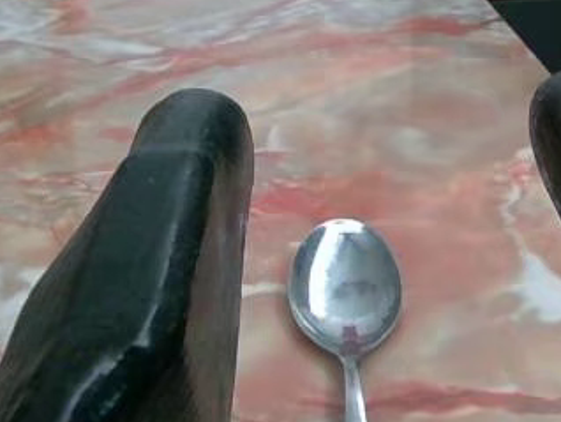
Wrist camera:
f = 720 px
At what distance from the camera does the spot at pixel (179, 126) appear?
Its depth is about 8 cm.
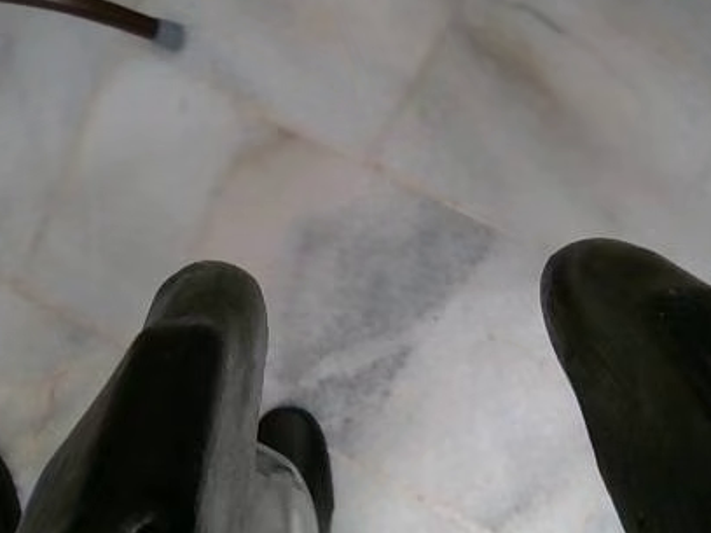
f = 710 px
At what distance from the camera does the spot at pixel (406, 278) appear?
Its depth is about 65 cm.
